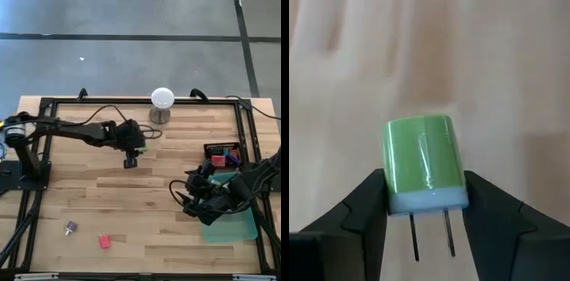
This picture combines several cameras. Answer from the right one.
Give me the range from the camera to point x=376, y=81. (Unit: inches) About 7.3 inches from the camera.
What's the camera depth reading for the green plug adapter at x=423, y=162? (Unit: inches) About 3.2 inches from the camera.
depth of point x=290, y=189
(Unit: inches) Looks like 6.5 inches.
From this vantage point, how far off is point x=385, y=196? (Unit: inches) The depth is 3.3 inches.
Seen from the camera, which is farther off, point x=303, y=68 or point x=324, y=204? Point x=303, y=68 is deeper.
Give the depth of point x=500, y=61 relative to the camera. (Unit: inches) Point x=500, y=61 sits about 7.4 inches away.
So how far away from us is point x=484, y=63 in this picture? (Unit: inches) I'd say 7.4 inches.
